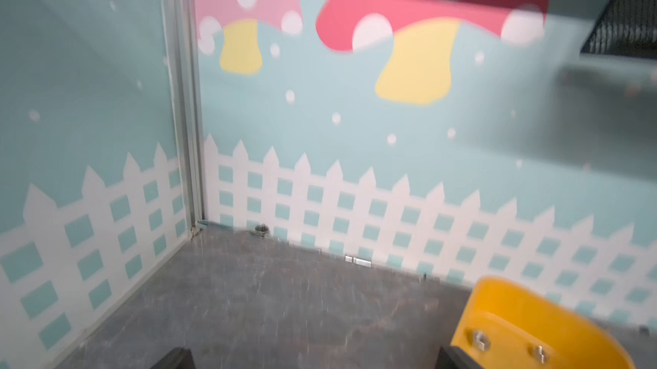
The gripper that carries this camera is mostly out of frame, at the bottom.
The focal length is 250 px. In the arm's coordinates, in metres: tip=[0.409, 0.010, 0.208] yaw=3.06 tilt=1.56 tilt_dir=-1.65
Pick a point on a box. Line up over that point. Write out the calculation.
Box: at (589, 327)
Spot straight below the gripper: below the picture
Offset right in the picture ≈ 0.382 m
Offset up in the picture ≈ 0.171 m
Picture right, in the arm's axes = (cos(yaw), sin(yaw)) = (cos(3.06), sin(3.06)) = (-0.997, 0.082)
Picture up, in the arm's axes = (-sin(yaw), cos(yaw)) = (-0.082, -0.997)
Move = offset right · picture right + offset up · picture up = 0.382 · (-0.997, 0.082) + 0.171 · (-0.082, -0.997) = (-0.395, -0.139) m
New position = tip + move = (0.409, 0.010) + (-0.395, -0.139) = (0.014, -0.129) m
Distance to move = √((-0.395)² + (-0.139)²) = 0.419 m
Already lined up (within 0.02 m)? 0.419 ≥ 0.02, so no
